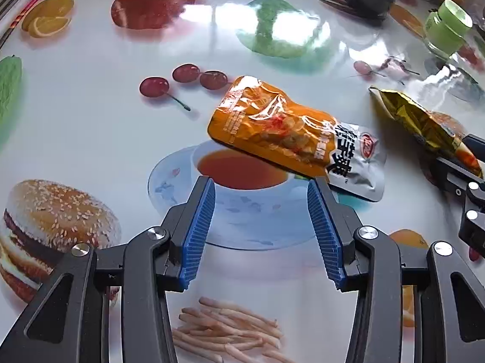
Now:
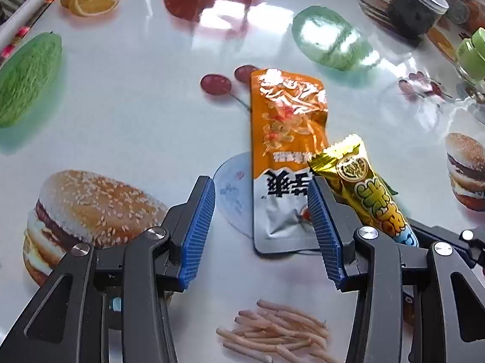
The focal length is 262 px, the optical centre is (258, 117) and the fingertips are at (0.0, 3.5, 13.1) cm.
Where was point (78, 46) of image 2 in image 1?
[36, 66]
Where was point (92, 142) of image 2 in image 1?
[49, 153]
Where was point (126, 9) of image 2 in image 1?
[78, 25]
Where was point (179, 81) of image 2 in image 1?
[126, 87]
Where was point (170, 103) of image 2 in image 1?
[117, 110]
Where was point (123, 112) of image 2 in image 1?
[73, 122]
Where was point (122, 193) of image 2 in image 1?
[70, 196]
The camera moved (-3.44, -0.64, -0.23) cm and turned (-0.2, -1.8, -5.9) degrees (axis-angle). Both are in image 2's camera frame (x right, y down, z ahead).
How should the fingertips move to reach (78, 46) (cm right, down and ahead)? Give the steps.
In image 1: (36, 66)
Lens distortion: too large to triangulate
Depth ~ 16.3 cm
Right of the camera ~ -14.1 cm
Down from the camera ~ -5.6 cm
Offset = (right, down, depth) - fingertips = (-14.1, -5.6, 16.3) - (0.0, 3.5, 13.1) = (-14.1, -9.1, 3.2) cm
Is that point where the fingertips would close? no
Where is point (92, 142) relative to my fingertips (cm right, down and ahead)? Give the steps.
In image 1: (49, 153)
Lens distortion: too large to triangulate
Depth ~ 13.1 cm
Right of the camera ~ -9.8 cm
Down from the camera ~ 1.5 cm
Offset = (right, down, depth) - fingertips = (-9.8, 1.5, 13.1) - (0.0, 3.5, 13.1) = (-9.8, -2.0, 0.0) cm
Is that point where the fingertips would close? no
